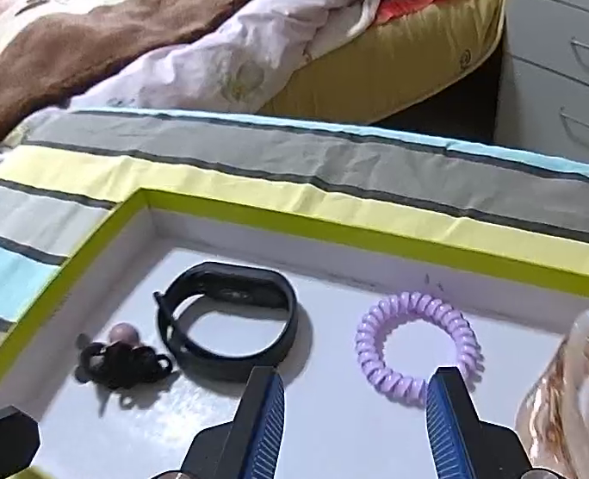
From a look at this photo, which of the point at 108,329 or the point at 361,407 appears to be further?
the point at 108,329

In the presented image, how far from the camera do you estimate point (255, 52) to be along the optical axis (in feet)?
2.108

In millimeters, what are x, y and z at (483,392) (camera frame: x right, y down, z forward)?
(75, 62, 198)

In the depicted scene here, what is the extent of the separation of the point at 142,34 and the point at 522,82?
0.706m

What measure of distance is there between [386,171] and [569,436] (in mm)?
202

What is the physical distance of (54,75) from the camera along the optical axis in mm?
612

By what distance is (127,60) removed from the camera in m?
0.626

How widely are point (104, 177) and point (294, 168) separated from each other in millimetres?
132

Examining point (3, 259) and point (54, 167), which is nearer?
point (3, 259)

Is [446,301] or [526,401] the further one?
[446,301]

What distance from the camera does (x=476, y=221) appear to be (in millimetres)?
274

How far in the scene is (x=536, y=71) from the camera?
2.961ft

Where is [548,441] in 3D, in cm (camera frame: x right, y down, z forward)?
(8.7, 7.0, 15.8)

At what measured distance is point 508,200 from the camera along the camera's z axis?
283mm

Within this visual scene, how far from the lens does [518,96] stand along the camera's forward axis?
0.965 m

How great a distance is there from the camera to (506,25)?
0.896 meters

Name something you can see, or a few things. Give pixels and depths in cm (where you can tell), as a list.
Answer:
- pink bead (121, 333): 22.4 cm
- black wristband (226, 323): 24.1 cm
- purple spiral hair tie (418, 347)

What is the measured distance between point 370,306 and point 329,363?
0.116 feet
